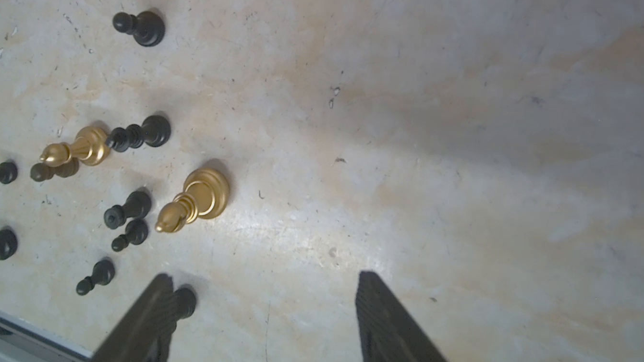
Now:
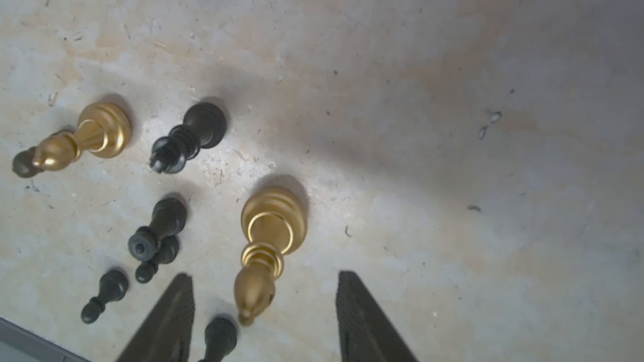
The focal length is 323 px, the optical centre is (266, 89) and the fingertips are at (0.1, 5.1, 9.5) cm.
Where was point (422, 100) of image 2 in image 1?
[289, 88]
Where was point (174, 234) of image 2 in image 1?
[141, 217]
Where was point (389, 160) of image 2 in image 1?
[277, 134]
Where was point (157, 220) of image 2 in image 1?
[127, 204]
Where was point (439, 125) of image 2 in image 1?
[303, 104]
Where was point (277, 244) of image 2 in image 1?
[199, 198]
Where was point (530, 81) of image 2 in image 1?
[352, 63]
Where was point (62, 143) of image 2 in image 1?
[59, 147]
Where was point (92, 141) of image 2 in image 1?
[81, 150]
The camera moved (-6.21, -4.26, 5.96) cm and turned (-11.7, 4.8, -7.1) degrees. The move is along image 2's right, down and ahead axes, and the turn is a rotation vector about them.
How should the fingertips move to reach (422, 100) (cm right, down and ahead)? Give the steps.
Match in image 1: (289, 88)
Lens distortion: small
Without the rotation = (289, 88) rotated by (11.7, -4.8, 7.1) degrees = (266, 23)
Parallax in x = 266 - 422 = -156 px
Pixels from centre = 266 - 266 = 0 px
Depth = (focal length * move right - pixels from centre * move ahead) / parallax = (323 * (-6.21) - 0 * 5.96) / (-156) = (-2005.83 - 0) / (-156) = -2005.83 / (-156) = 12.9 cm
Right of the camera = (x - centre x) * depth / focal length = (422 - 266) * 12.9 / 323 = 6.2 cm
Down from the camera = (y - centre y) * depth / focal length = (100 - 89) * 12.9 / 323 = 0.4 cm
Offset = (right, down, depth) - fingertips = (6.2, 0.4, 12.9) - (0.1, 5.1, 9.5) = (6.1, -4.7, 3.4) cm
Between the fingers? no
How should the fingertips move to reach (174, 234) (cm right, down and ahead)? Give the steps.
Match in image 1: (141, 217)
Lens distortion: small
Without the rotation = (141, 217) rotated by (11.7, -4.8, 7.1) degrees = (106, 131)
Parallax in y = 131 - 234 = -103 px
Pixels from centre = 131 - 89 = 42 px
Depth = (focal length * move down - pixels from centre * move ahead) / parallax = (323 * (-4.26) - 42 * 5.96) / (-103) = (-1375.98 - 250.32) / (-103) = -1626.3 / (-103) = 15.8 cm
Right of the camera ~ -4.5 cm
Down from the camera ~ 6.6 cm
Offset = (right, down, depth) - fingertips = (-4.5, 6.6, 15.8) - (0.1, 5.1, 9.5) = (-4.6, 1.5, 6.3) cm
Between the fingers? no
